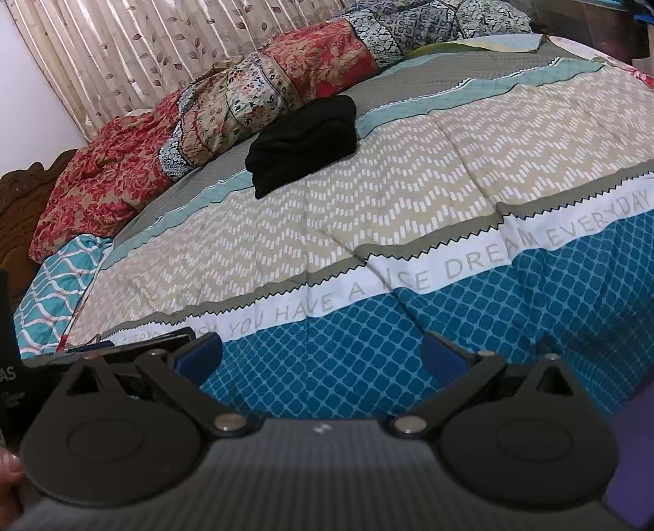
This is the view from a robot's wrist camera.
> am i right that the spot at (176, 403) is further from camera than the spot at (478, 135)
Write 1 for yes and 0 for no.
0
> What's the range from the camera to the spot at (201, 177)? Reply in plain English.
Approximately 0.720m.
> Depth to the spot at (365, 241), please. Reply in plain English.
Depth: 0.295m.
